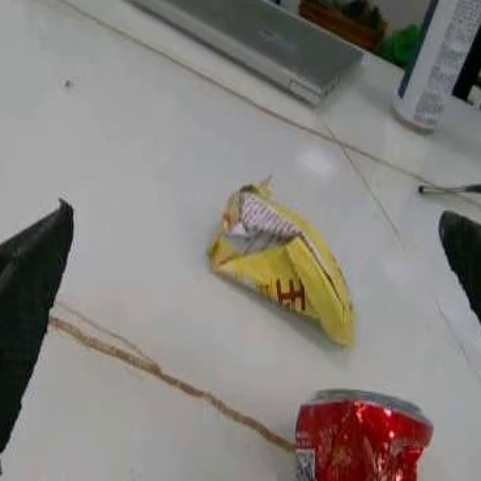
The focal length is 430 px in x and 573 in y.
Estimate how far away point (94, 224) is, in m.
0.283
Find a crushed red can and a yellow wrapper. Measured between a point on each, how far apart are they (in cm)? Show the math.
Crushed red can: pixel (361, 439), depth ≈ 16.7 cm
Yellow wrapper: pixel (264, 248), depth ≈ 26.3 cm
Difference in the image plane ≈ 5.7 cm
Depth difference = 26.3 - 16.7 = 9.6 cm
Distance = √(difference in the image plane² + depth difference²) = √(5.7² + 9.6²) = 11.2 cm
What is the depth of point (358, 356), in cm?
25.7
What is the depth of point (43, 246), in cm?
9.8
